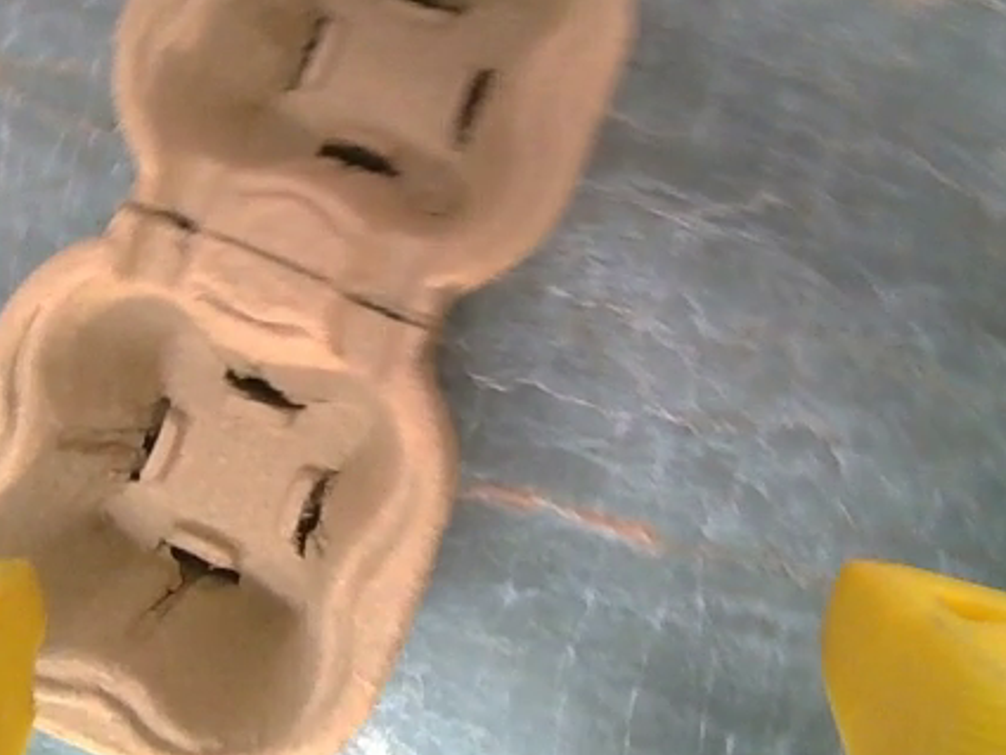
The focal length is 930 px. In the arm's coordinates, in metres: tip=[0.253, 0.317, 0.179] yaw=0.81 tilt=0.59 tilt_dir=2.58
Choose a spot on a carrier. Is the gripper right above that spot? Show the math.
Carrier: at (375, 50)
Where the gripper would land: (511, 460)
Error right in the image ≈ -0.033 m
Error up in the image ≈ 0.107 m
Image right, in the arm's axes = (cos(yaw), sin(yaw)) = (cos(0.81), sin(0.81)) = (0.689, 0.724)
Image up, in the arm's axes = (-sin(yaw), cos(yaw)) = (-0.724, 0.689)
Move = error right × image right + error up × image up = -0.033 × (0.689, 0.724) + 0.107 × (-0.724, 0.689) = (-0.100, 0.050) m
Goal = tip + move = (0.253, 0.317) + (-0.100, 0.050) = (0.153, 0.367) m
Distance to move = √((-0.100)² + 0.050²) = 0.112 m
Lined up (within 0.02 m)? 0.112 ≥ 0.02, so no
